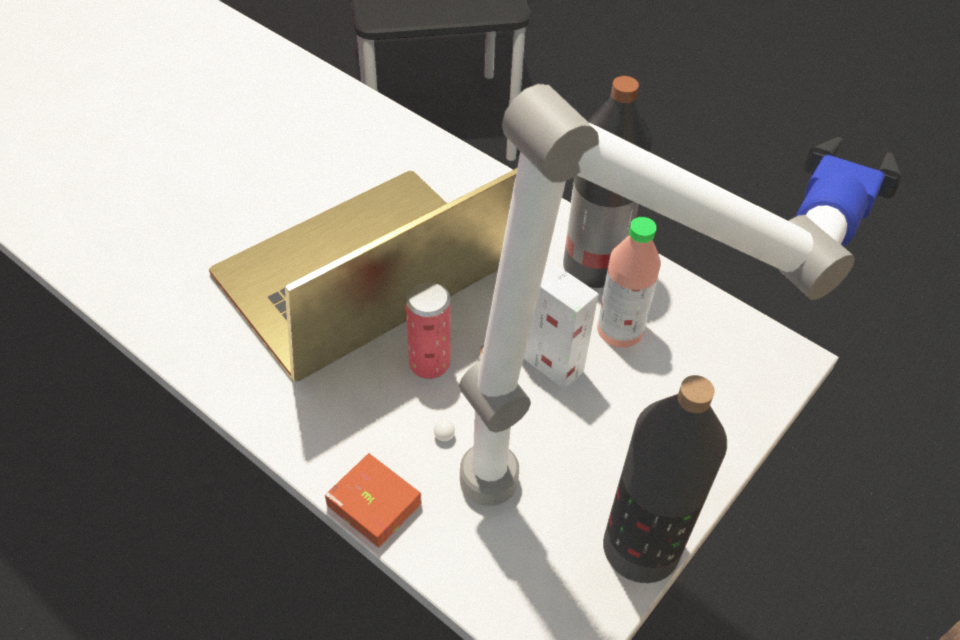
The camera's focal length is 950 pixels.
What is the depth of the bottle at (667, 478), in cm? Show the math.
Real span: about 8.3 cm
Opposite edges: (625, 460), (707, 495)
Span in pixels = sqrt((707 - 625)^2 + (495 - 460)^2) = 89 px
Distance = focal length * real span / span in pixels = 950 * 8.3 / 89 = 88.6 cm
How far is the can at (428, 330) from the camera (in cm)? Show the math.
Real span: about 5.0 cm
Opposite edges: (407, 330), (449, 330)
Span in pixels = 449 - 407 = 42 px
Distance = focal length * real span / span in pixels = 950 * 5.0 / 42 = 113.1 cm
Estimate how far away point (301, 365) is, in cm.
117.8
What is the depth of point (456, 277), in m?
1.269
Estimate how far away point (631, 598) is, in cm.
104.1
